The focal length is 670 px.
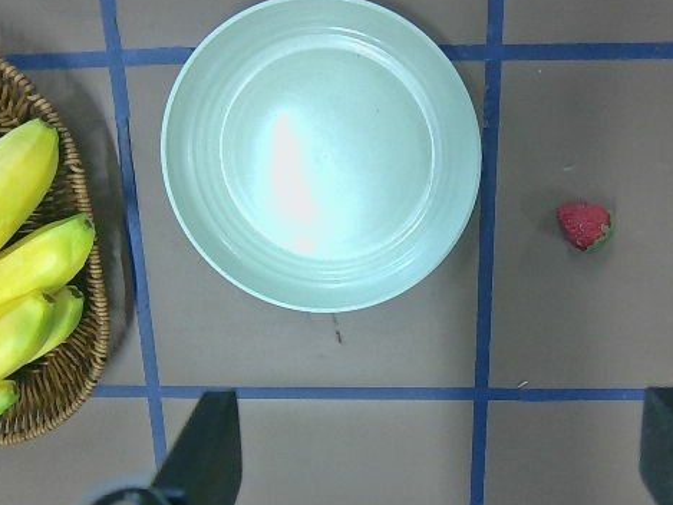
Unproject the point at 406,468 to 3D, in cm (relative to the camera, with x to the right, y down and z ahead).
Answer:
(5.3, 16.3, 50.5)

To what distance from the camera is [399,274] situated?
1.434 feet

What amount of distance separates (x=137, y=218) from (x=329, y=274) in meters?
0.137

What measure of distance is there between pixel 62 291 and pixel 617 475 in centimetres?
41.0

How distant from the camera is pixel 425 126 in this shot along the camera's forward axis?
1.375 feet

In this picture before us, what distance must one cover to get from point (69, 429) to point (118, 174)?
0.672 feet

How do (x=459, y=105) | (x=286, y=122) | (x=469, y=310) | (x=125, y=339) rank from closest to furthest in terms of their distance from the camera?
1. (x=459, y=105)
2. (x=286, y=122)
3. (x=469, y=310)
4. (x=125, y=339)

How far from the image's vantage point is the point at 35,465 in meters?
0.539

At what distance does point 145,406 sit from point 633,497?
14.64 inches

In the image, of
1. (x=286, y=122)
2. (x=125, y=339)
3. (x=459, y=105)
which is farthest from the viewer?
(x=125, y=339)

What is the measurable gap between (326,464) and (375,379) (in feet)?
0.265

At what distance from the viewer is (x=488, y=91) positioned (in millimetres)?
415

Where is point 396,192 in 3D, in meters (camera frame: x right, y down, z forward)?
(0.039, -0.039, 0.435)

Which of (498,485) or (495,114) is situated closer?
(495,114)

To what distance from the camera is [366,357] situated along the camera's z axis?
481mm

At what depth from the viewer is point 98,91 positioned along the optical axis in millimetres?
444

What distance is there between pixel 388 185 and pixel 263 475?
246mm

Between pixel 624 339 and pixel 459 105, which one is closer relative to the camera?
pixel 459 105

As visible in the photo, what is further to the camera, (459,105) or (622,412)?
(622,412)

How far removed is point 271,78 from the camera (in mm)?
422

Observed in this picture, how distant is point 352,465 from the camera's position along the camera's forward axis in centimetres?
50.9

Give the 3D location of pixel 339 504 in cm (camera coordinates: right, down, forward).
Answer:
(0.3, 19.4, 52.1)

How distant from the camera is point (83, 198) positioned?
431 mm
